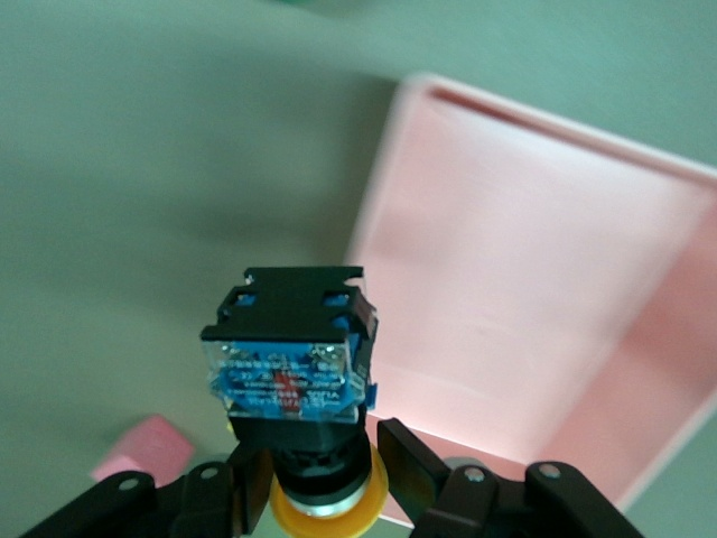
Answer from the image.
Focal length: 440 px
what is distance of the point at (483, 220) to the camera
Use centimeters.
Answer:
34
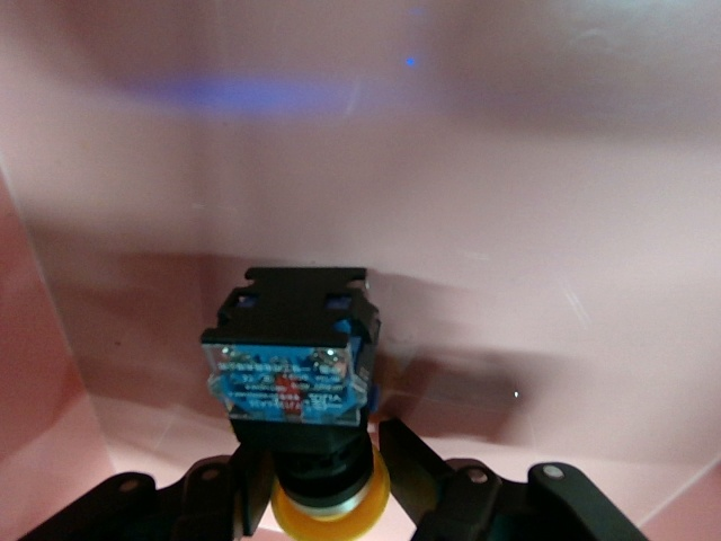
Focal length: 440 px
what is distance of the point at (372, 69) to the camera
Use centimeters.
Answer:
9
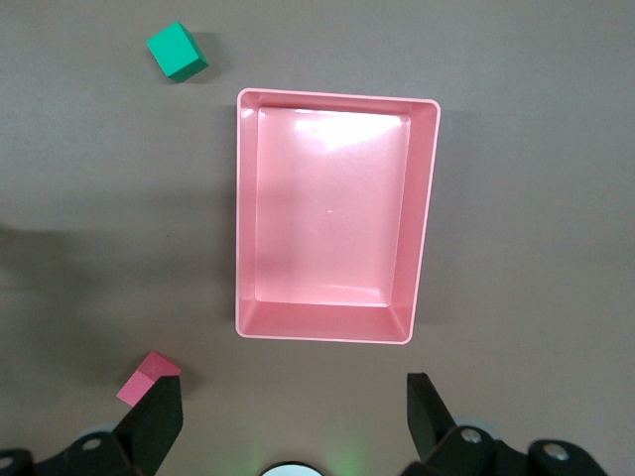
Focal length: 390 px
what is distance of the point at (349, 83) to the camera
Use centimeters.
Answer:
54
